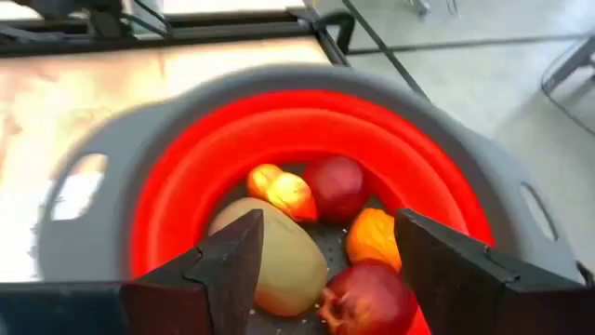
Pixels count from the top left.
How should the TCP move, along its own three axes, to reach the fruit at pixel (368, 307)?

25 millimetres right / 64 millimetres down / 23 millimetres forward

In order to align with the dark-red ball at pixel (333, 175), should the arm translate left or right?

Right

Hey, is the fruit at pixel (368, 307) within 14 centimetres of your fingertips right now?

Yes

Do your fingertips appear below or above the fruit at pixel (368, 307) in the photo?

Above

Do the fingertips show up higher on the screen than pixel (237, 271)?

Yes

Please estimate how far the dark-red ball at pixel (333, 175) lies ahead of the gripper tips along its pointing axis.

85 millimetres

